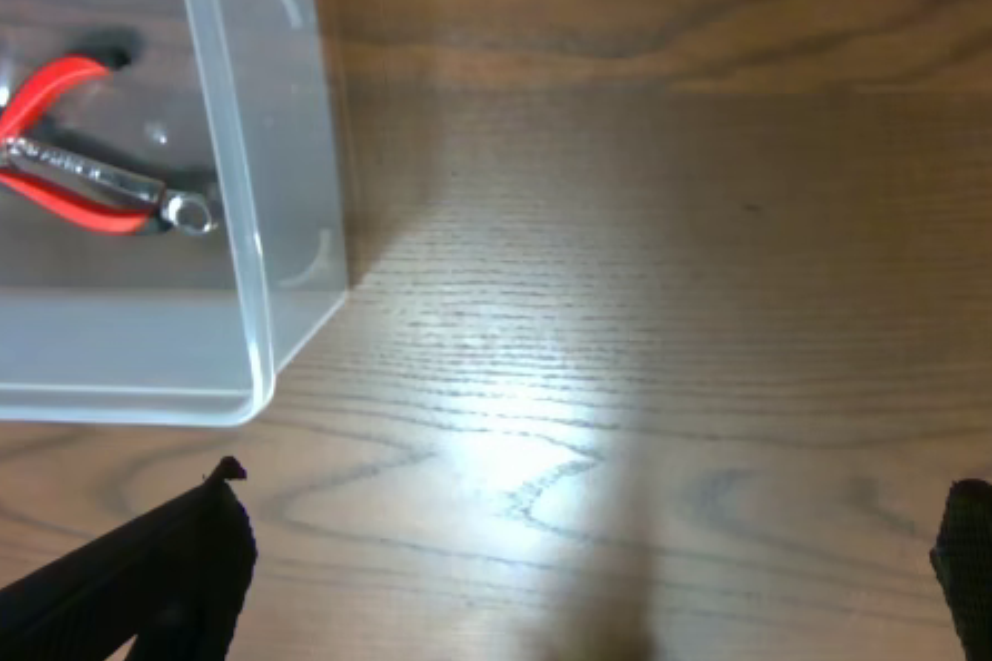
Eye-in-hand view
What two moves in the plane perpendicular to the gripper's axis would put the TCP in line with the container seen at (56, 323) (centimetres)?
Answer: The gripper should go 26.1 centimetres left and 9.4 centimetres down.
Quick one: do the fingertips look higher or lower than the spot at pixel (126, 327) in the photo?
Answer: In the photo, the fingertips appear lower than the spot at pixel (126, 327).
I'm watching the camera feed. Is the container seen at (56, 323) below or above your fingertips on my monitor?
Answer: The container seen at (56, 323) appears above the fingertips in the image.
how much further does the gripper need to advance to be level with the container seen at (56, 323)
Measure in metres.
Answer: 0.234 metres more.
